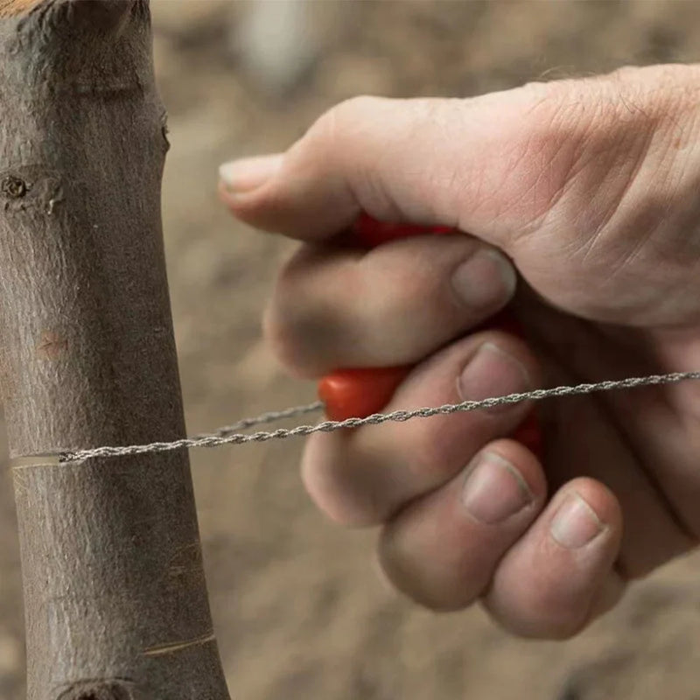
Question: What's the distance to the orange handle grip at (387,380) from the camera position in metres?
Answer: 0.308 meters

